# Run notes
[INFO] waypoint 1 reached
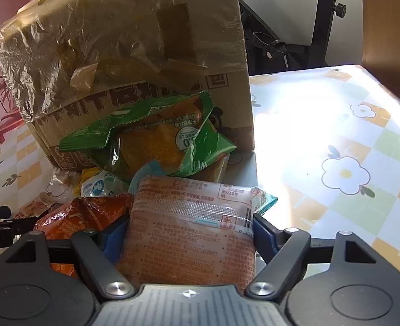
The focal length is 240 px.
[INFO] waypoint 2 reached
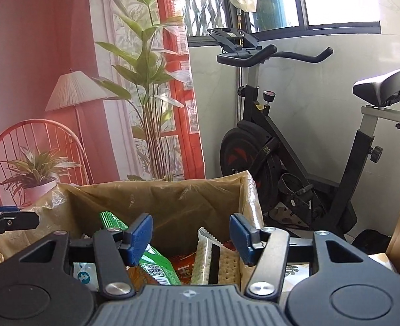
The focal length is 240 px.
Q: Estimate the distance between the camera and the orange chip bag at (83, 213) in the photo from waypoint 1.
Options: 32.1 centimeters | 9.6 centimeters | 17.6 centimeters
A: 17.6 centimeters
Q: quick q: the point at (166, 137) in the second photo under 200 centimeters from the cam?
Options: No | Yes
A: Yes
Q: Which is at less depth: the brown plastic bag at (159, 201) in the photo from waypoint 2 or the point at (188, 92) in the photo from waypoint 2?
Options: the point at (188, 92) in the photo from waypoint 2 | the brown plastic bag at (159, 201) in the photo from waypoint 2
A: the brown plastic bag at (159, 201) in the photo from waypoint 2
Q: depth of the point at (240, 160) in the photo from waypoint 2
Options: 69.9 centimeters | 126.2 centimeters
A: 126.2 centimeters
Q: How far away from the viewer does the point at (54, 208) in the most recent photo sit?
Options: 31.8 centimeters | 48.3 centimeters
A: 31.8 centimeters
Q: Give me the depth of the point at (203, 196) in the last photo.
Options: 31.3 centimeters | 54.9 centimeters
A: 31.3 centimeters
